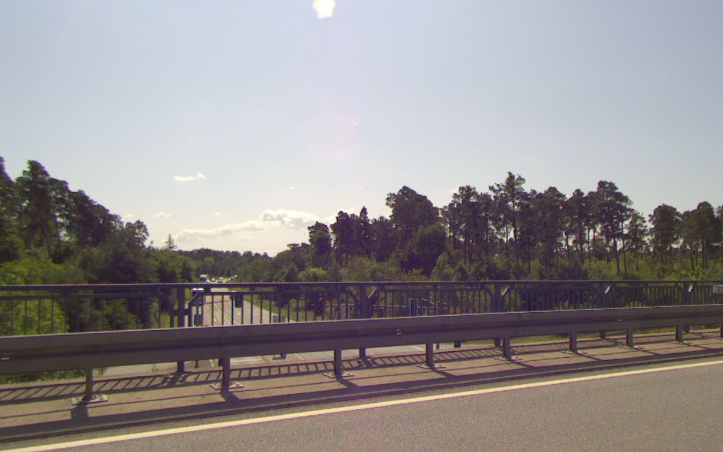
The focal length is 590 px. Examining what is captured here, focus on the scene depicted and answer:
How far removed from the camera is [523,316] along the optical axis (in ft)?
25.8

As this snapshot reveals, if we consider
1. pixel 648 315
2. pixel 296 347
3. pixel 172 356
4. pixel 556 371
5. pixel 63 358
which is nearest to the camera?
pixel 63 358

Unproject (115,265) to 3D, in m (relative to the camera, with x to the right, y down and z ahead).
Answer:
(-30.92, 4.77, 74.40)

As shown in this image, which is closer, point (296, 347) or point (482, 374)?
point (296, 347)

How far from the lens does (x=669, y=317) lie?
9.54 m

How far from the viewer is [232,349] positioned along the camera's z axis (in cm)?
593

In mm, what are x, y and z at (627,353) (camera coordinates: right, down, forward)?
(3907, 1798, 8561)

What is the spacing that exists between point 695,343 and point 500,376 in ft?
15.6

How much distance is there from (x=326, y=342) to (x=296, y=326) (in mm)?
415

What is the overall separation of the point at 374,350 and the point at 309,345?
2118 millimetres

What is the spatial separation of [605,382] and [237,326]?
4.21m

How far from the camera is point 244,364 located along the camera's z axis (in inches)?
290

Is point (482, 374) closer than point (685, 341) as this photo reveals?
Yes

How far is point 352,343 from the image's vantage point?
658 centimetres

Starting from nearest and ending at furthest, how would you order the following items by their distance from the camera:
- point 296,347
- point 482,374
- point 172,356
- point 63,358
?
point 63,358, point 172,356, point 296,347, point 482,374

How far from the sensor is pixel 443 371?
6.94 metres

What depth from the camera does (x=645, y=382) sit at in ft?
22.4

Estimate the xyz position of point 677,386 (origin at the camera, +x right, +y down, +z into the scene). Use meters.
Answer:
(3.66, 1.79, 6.73)

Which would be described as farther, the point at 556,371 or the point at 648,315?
the point at 648,315

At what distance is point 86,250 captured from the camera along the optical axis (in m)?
78.8

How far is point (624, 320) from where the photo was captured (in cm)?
891

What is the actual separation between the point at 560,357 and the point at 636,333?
3377 millimetres

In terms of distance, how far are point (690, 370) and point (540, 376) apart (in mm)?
2204
